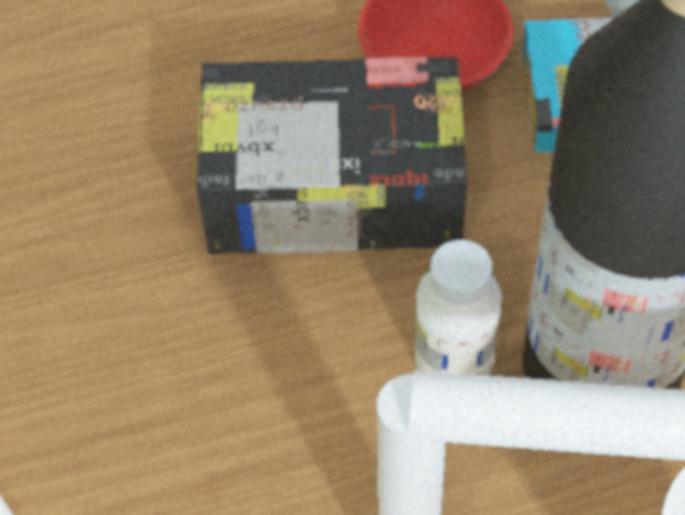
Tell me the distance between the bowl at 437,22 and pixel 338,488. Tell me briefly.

Just about 320 millimeters.

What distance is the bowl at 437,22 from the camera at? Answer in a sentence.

I'd estimate 959 millimeters.

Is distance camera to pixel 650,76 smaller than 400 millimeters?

no

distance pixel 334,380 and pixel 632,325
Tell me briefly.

Around 186 millimeters.

